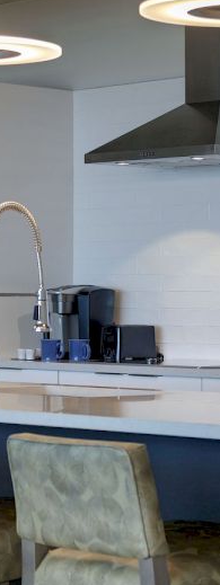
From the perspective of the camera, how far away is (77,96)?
761 cm

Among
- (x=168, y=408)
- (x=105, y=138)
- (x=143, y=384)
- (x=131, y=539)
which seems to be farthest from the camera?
(x=105, y=138)

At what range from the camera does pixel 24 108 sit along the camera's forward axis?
7.38 m

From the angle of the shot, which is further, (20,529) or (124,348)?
(124,348)

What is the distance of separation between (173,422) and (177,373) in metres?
3.23

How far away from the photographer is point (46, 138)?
751 centimetres

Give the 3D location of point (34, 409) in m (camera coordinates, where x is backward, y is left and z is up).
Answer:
(-3.44, 0.19, -0.29)

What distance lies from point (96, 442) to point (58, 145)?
15.7 feet

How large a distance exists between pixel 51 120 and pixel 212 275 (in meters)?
1.31

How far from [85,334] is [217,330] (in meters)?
0.71

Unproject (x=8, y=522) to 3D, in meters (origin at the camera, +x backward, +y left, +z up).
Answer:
(-3.51, 0.26, -0.58)

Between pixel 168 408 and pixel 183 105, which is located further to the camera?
pixel 183 105

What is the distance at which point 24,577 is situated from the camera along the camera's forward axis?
3.11m

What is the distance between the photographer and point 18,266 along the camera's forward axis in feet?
24.1

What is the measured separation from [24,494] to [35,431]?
0.70 metres

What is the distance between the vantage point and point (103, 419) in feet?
10.5

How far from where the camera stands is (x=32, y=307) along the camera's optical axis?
744 centimetres

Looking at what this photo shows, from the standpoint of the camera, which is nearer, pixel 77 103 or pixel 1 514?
pixel 1 514

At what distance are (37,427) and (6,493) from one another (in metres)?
0.31

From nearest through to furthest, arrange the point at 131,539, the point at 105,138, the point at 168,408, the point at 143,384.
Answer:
the point at 131,539 < the point at 168,408 < the point at 143,384 < the point at 105,138

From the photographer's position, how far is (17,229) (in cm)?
734

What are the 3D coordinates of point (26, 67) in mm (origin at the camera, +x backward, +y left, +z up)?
(-7762, 466, 1259)

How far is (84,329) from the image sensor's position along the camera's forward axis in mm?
7195
